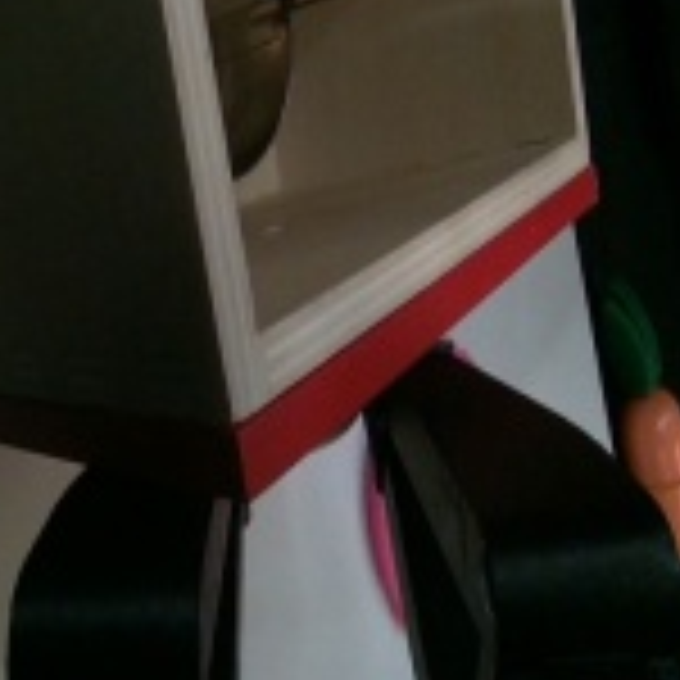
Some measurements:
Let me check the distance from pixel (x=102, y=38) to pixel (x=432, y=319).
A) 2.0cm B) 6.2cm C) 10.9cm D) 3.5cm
B) 6.2cm
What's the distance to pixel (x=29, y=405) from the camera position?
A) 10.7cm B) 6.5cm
A) 10.7cm
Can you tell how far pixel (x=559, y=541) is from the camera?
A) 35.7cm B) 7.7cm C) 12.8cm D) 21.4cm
B) 7.7cm
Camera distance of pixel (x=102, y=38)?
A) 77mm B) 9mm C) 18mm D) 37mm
A) 77mm
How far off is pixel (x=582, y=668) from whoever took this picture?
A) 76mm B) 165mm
A) 76mm
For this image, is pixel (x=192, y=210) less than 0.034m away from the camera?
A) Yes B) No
B) No
